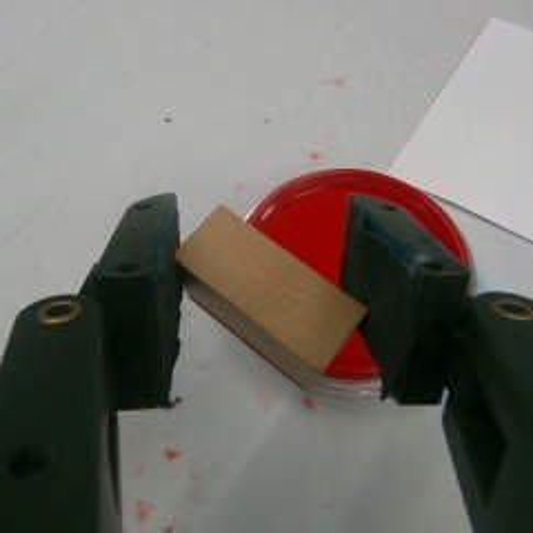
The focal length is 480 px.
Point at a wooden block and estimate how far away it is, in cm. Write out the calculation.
Location: (267, 296)
Opposite edges: (187, 241), (336, 349)
Size in the image = sqrt((336 - 187)**2 + (349 - 241)**2) = 184 px
Physical size ~ 3.3 cm
Distance = focal length * physical size / size in the image = 480 * 3.3 / 184 = 8.6 cm
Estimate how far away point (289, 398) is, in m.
0.15
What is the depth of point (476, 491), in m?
0.07
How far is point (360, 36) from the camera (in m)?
0.23
